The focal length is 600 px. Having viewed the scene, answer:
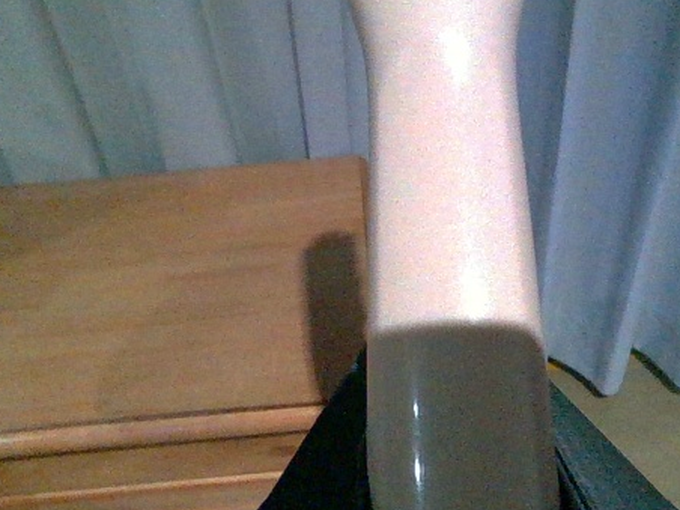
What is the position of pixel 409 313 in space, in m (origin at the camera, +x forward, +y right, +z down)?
(0.075, 0.009, 0.007)

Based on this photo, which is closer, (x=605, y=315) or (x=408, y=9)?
(x=408, y=9)

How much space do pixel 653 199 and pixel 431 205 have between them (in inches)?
33.15

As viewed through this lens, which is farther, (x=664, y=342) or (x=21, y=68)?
(x=664, y=342)

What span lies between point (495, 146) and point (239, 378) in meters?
0.460

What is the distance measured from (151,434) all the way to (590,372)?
0.848 metres

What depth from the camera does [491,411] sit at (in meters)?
0.070

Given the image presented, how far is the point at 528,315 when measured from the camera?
7.6cm

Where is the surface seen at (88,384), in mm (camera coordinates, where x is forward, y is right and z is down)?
(529, -213, 110)

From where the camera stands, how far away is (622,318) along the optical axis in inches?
37.00

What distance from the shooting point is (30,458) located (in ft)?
1.715

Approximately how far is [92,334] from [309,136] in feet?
1.245

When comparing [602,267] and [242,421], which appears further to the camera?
[602,267]

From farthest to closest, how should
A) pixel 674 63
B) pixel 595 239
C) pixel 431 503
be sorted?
pixel 595 239, pixel 674 63, pixel 431 503

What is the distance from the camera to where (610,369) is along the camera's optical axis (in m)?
1.013

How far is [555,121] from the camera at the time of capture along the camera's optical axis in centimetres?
73.9

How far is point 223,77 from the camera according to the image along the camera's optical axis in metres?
0.764

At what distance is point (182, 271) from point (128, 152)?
25.4 cm

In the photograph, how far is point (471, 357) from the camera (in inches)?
2.81

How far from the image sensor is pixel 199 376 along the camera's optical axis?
0.520 metres

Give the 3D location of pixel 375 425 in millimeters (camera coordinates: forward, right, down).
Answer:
(75, 4, 21)

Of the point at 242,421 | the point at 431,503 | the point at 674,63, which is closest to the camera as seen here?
the point at 431,503
